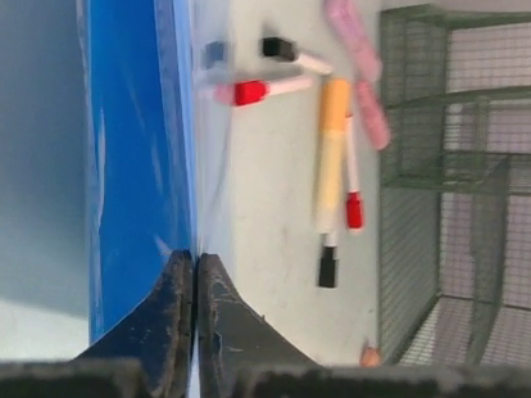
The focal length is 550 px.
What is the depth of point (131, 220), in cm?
15.7
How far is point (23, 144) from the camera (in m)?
0.200
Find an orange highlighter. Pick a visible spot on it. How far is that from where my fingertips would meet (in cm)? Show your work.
Where the fingertips would meet: at (198, 261), depth ≈ 14.9 cm
Orange highlighter: at (335, 91), depth ≈ 41.6 cm
Ahead = object depth - fingertip depth = 41.6 - 14.9 = 26.7 cm
Right of the fingertips ≈ 10.1 cm
Down from the fingertips ≈ -9.6 cm
Straight-line distance = √(ahead² + right² + down²) = √(26.7² + 10.1² + (-9.6)²) = 30.1 cm
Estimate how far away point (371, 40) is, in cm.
52.4
